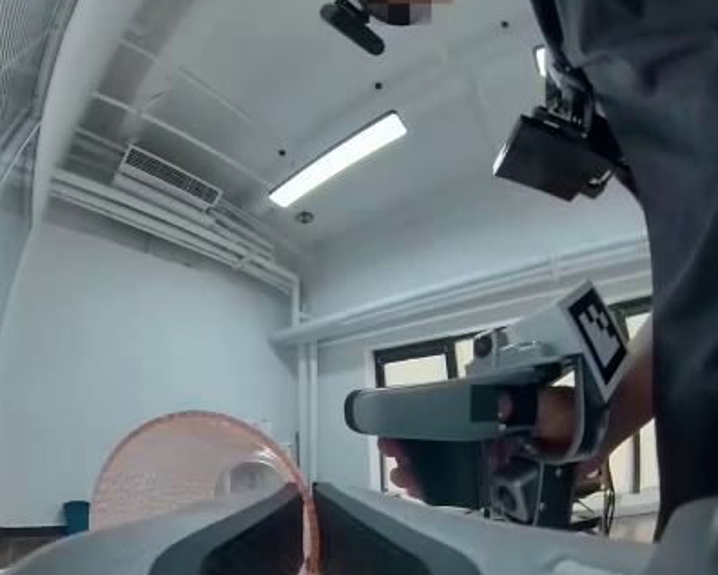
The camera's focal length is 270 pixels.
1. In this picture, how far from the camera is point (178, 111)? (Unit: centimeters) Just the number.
202.5
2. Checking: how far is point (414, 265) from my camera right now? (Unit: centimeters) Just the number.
320.9
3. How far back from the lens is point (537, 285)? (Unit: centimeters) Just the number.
273.1
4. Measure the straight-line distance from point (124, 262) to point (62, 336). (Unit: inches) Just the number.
37.2
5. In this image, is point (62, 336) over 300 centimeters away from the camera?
No.
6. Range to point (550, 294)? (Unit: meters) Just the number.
2.652
